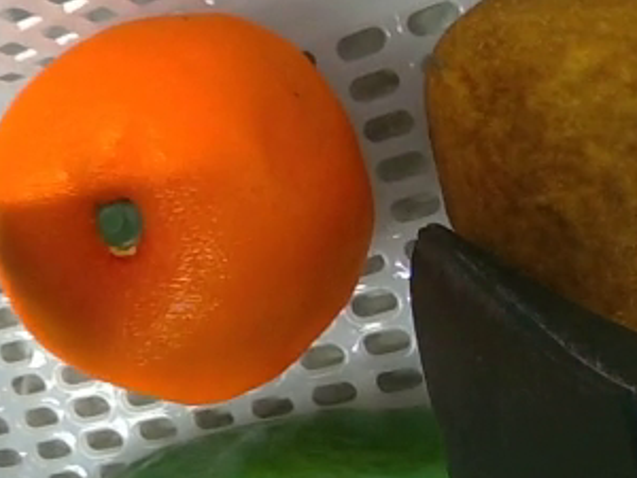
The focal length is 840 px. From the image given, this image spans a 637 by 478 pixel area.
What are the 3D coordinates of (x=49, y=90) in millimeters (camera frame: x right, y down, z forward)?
(-46, -25, 138)

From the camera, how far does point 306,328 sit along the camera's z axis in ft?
0.494

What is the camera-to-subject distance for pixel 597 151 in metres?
0.129

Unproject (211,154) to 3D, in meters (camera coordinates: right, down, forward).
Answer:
(-0.017, -0.013, 0.130)

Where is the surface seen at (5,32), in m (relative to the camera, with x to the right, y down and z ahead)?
(-0.061, -0.040, 0.153)

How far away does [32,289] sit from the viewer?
14.5cm

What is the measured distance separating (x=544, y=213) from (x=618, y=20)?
3.4 centimetres

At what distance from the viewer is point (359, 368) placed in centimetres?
20.3

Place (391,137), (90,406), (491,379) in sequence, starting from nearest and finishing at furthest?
(491,379) → (391,137) → (90,406)

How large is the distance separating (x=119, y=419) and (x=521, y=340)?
0.480ft

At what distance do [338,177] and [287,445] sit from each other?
0.079m

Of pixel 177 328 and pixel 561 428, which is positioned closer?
pixel 561 428

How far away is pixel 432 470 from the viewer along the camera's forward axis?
180 mm

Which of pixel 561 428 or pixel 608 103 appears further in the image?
pixel 608 103

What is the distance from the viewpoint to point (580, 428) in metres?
0.084

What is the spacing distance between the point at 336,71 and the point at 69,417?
0.117 metres

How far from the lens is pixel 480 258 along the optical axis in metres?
0.126

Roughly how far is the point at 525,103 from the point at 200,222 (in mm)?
54

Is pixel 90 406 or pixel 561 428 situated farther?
pixel 90 406

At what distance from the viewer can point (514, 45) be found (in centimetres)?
13.3

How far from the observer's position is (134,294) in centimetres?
13.9

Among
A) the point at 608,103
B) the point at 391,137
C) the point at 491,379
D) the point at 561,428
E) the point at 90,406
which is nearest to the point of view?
the point at 561,428

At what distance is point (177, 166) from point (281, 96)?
21 mm
